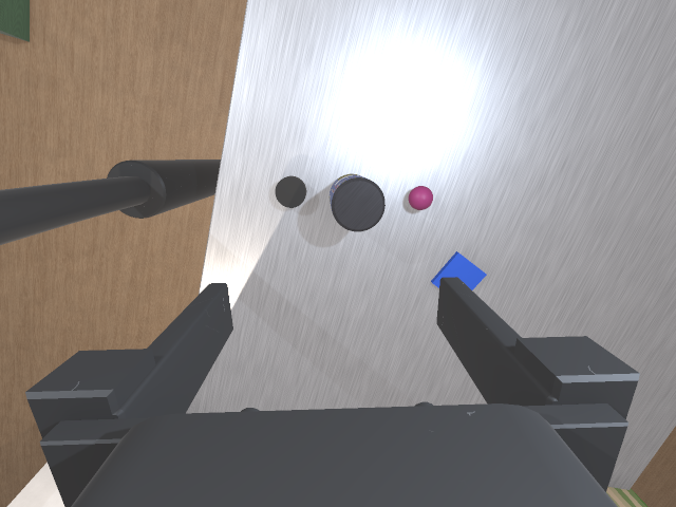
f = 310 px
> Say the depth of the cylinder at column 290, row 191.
492mm
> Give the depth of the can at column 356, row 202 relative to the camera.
417mm
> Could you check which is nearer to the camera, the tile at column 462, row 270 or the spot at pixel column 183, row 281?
The tile at column 462, row 270
